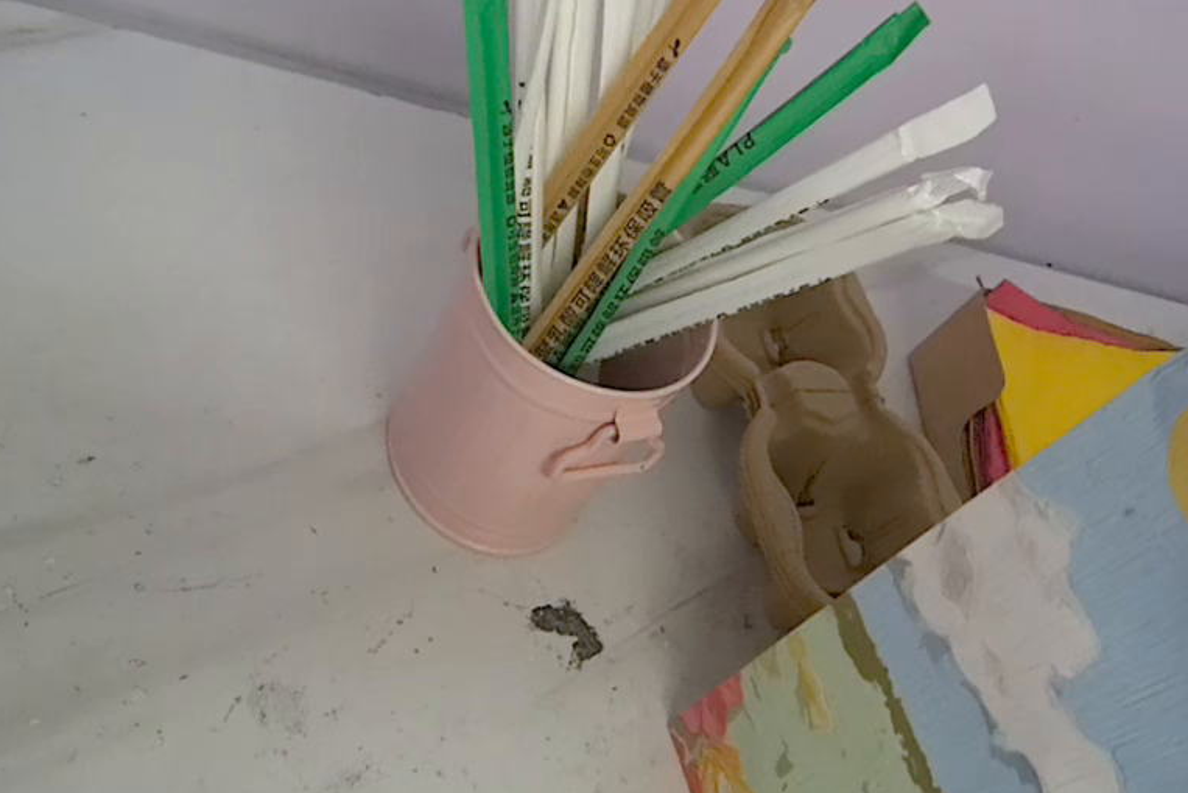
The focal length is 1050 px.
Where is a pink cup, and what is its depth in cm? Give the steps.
Location: (503, 438)
Edges: (420, 361), (655, 465)
Span in pixels = √((655 - 420)² + (465 - 361)²) = 257 px
Physical span ≈ 9.5 cm
Distance from the camera = focal length · physical span / span in pixels = 1050 · 9.5 / 257 = 38.8 cm
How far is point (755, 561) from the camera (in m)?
0.482
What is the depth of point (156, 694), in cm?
36.0
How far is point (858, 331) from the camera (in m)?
0.511
